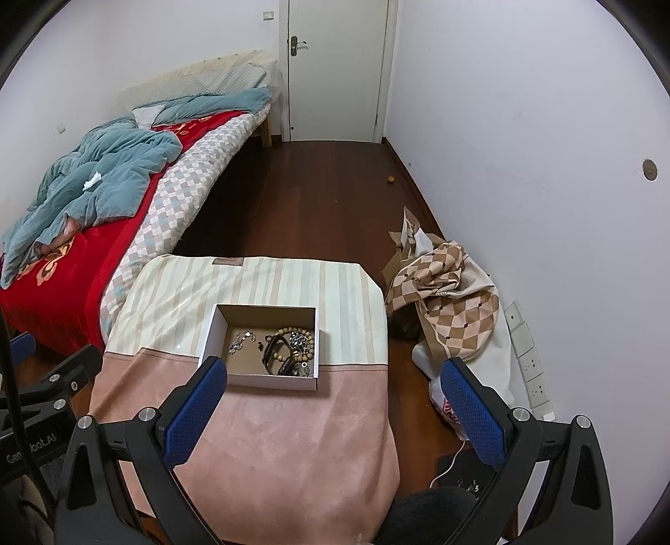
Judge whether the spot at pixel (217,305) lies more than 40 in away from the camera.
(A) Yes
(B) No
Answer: B
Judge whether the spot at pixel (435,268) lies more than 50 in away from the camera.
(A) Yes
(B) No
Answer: B
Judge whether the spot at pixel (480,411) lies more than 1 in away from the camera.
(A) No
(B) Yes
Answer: B
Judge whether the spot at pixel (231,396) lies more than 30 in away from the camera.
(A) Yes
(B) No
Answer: B
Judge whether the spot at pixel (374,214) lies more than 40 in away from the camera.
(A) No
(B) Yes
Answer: B
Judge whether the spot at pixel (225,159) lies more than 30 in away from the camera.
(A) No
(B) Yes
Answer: B
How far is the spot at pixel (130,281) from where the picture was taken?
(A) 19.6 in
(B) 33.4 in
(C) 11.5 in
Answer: A
